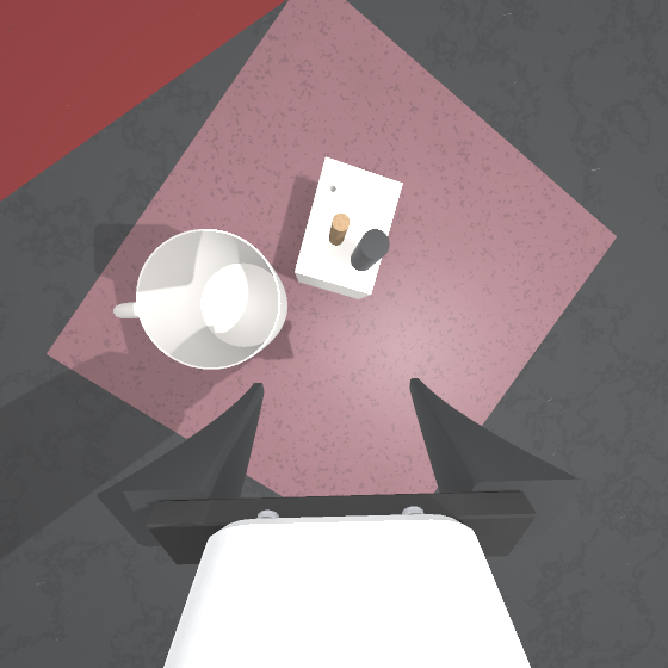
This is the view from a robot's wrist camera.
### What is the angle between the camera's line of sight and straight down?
6 degrees.

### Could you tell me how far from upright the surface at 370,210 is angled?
90 degrees.

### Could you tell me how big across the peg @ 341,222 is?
1.2 cm.

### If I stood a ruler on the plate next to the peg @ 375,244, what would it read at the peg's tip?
4.4 cm.

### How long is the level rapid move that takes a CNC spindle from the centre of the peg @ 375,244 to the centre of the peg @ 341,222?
2.6 cm.

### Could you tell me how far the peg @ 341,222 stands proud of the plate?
3.4 cm.

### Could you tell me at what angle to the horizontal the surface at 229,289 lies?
0 degrees.

